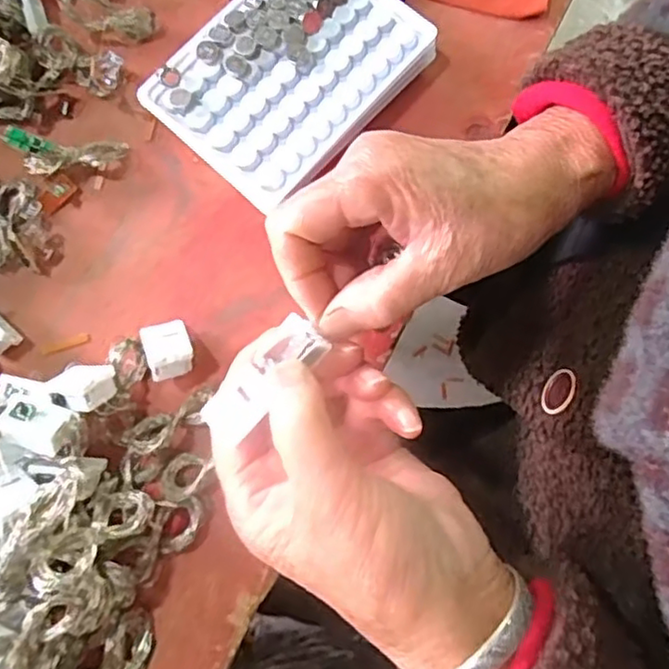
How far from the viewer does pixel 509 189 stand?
0.239 meters

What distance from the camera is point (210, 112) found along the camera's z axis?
0.323 meters

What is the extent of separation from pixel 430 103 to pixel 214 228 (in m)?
0.133

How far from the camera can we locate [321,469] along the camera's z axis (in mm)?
231

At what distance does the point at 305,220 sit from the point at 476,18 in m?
0.196

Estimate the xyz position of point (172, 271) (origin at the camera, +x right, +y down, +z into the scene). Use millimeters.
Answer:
(-80, -34, 335)

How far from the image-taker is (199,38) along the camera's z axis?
322 millimetres

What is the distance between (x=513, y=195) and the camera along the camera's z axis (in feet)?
0.785

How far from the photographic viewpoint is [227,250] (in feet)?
1.094

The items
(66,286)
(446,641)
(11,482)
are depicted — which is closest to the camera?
(446,641)

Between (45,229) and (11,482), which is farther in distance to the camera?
(45,229)

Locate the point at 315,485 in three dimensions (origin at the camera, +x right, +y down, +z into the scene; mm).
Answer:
(-5, 48, 231)

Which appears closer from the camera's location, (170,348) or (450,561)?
(450,561)

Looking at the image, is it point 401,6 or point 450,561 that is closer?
point 450,561

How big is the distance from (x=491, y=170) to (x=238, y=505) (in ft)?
0.522

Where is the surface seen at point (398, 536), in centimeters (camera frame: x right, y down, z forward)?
(2.3, 6.5, 22.9)

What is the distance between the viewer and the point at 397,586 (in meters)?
0.226

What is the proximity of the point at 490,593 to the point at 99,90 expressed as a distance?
305 millimetres

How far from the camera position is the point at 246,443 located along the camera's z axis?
10.50 inches

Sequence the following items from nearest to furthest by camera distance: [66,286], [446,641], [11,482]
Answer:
[446,641], [11,482], [66,286]

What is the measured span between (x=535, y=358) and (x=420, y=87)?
0.527 ft

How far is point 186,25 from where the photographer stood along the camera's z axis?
0.349 m

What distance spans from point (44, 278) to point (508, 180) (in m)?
0.235
